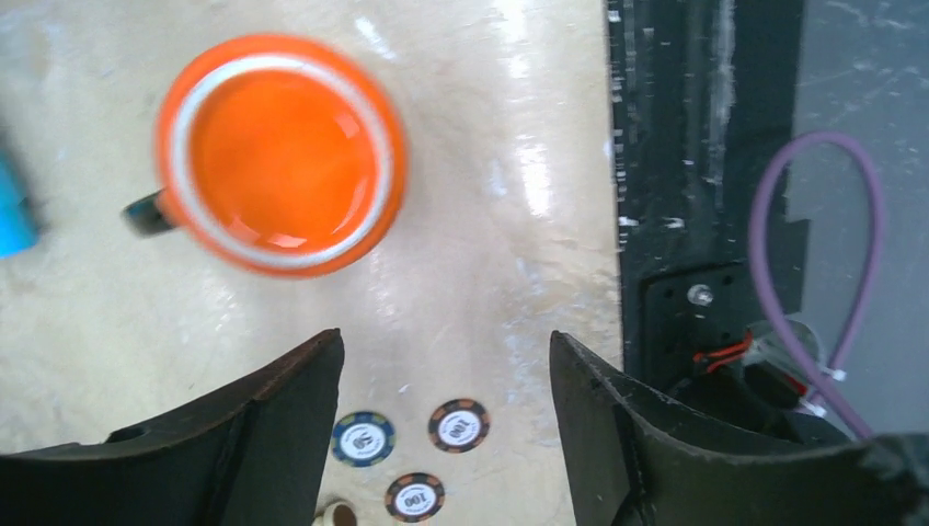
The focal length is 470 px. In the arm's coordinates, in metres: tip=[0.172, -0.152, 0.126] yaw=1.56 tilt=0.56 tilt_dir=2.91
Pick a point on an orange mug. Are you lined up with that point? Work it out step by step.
Orange mug: pixel (282, 152)
Where the gripper would land: (425, 246)
Gap right in the picture ≈ -0.053 m
Gap up in the picture ≈ 0.056 m
Picture right, in the arm's axes = (cos(yaw), sin(yaw)) = (cos(1.56), sin(1.56)) = (0.011, 1.000)
Picture up, in the arm's axes = (-sin(yaw), cos(yaw)) = (-1.000, 0.011)
Move = gap right · picture right + gap up · picture up = -0.053 · (0.011, 1.000) + 0.056 · (-1.000, 0.011) = (-0.057, -0.052) m
New position = tip + move = (0.172, -0.152) + (-0.057, -0.052) = (0.115, -0.204) m
Distance to move = √((-0.057)² + (-0.052)²) = 0.077 m
Lined up (within 0.02 m)? 0.077 ≥ 0.02, so no
